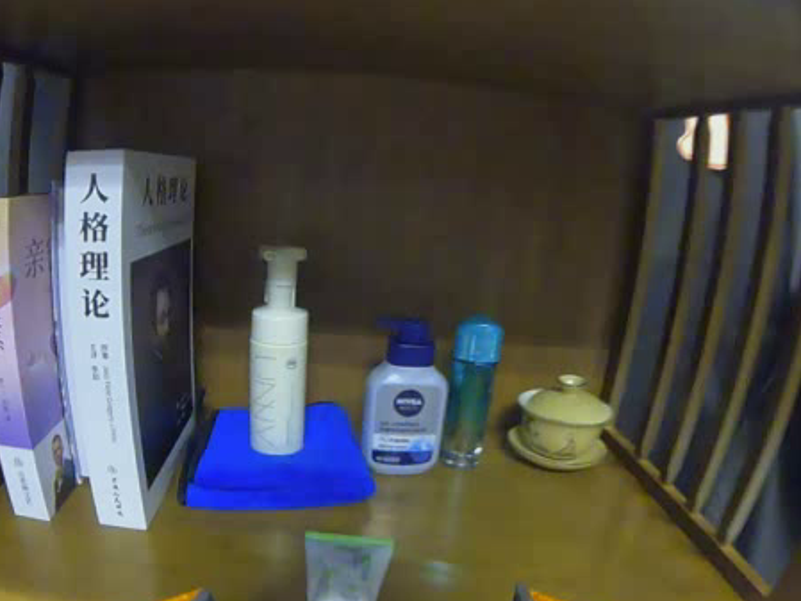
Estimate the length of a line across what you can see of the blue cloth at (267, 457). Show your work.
True span ≈ 12.5 cm
Edges: (196, 463), (361, 451)
Span in pixels = √((361 - 196)² + (463 - 451)²) = 165 px
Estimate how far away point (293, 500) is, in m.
0.40
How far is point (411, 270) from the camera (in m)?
0.52
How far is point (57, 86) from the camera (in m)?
0.38
